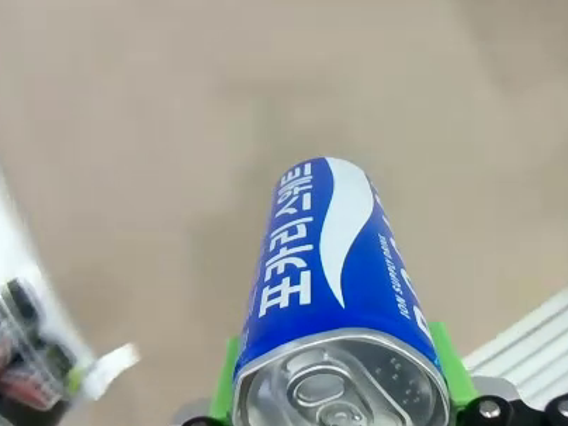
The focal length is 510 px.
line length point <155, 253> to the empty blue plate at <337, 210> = not in frame
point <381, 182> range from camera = 0.383 meters
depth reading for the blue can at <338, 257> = 0.132 meters
